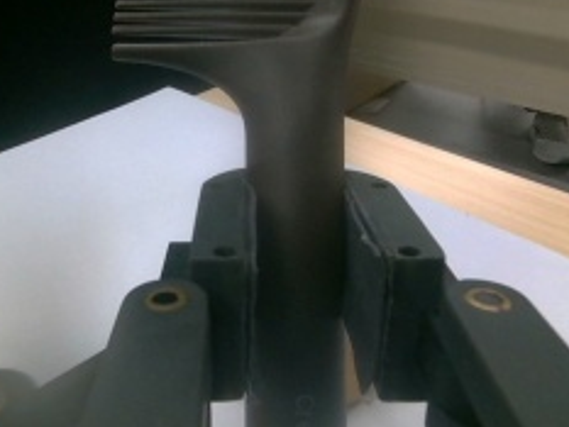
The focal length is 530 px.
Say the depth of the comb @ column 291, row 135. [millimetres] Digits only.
90
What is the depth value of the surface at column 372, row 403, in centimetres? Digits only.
26.6
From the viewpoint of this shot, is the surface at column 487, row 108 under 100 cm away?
no
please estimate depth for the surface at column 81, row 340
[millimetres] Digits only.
310
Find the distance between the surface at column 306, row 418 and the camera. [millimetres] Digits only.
97
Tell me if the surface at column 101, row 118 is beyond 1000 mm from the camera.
no
